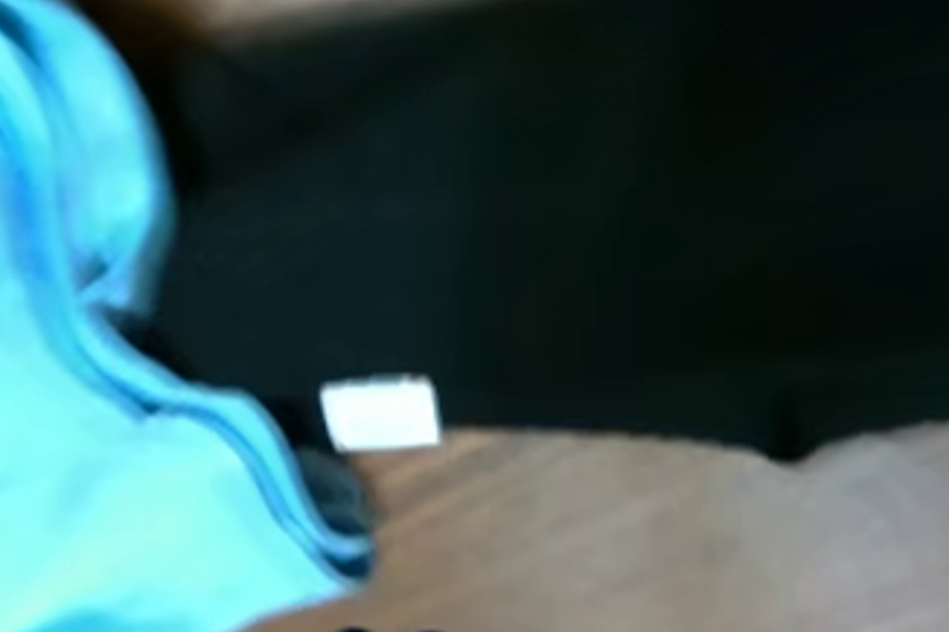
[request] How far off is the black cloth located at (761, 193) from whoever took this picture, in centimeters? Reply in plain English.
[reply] The z-distance from the camera to the black cloth located at (761, 193) is 19.5 cm.
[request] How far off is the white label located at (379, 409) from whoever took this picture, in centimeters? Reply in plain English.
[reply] The z-distance from the camera to the white label located at (379, 409) is 24.1 cm.
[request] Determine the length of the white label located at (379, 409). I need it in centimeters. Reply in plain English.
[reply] Based on the photo, the length of the white label located at (379, 409) is estimated at 2.9 cm.
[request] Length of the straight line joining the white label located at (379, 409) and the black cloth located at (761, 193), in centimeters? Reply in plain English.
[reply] Measured point to point, the white label located at (379, 409) and the black cloth located at (761, 193) are 10.3 cm apart.
